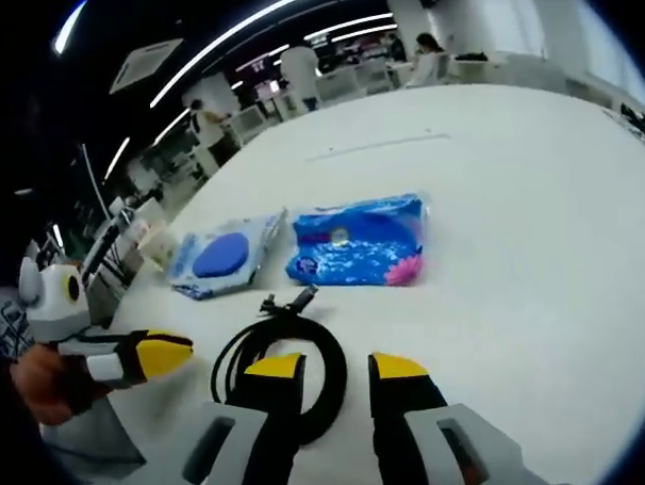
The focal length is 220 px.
nearest pick (pixel (318,97), pixel (183,174)): pixel (318,97)
nearest pick (pixel (165,243), pixel (426,122)): pixel (165,243)
nearest pick (pixel (343,89), pixel (169,89)): pixel (343,89)
